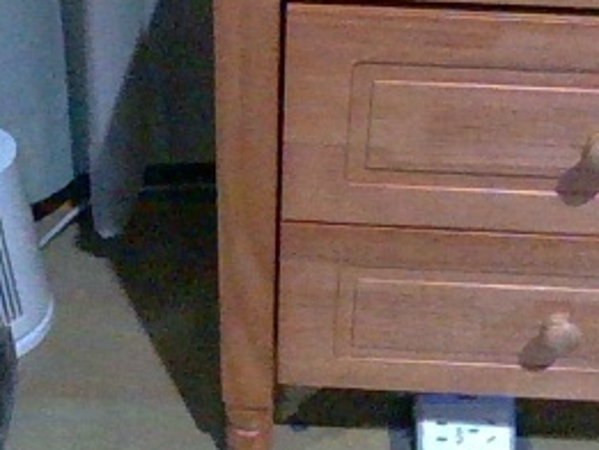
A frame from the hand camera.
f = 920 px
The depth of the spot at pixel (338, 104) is 50.7 centimetres.
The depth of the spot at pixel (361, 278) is 58.3 centimetres.
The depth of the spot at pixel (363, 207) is 54.9 centimetres.
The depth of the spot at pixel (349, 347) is 62.1 centimetres.
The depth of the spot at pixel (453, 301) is 59.2 centimetres.
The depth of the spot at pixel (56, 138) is 86.7 centimetres.
